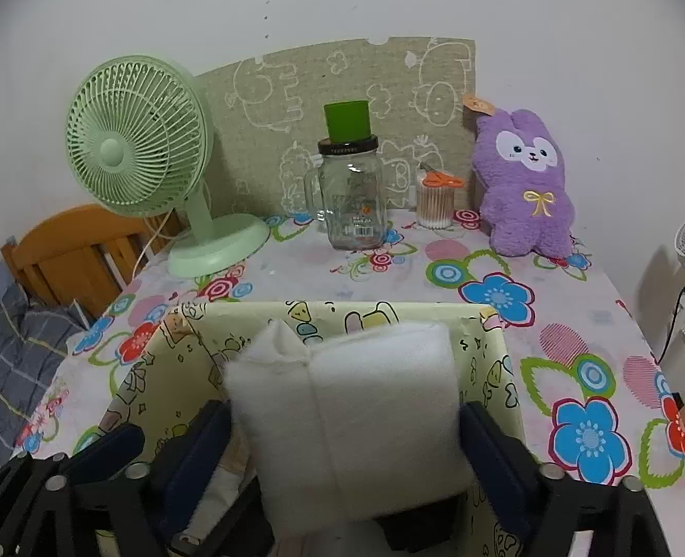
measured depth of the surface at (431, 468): 4in
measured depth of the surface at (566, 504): 2in
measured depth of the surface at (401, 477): 4in
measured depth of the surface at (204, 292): 15in
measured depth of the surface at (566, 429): 7in
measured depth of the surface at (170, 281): 17in
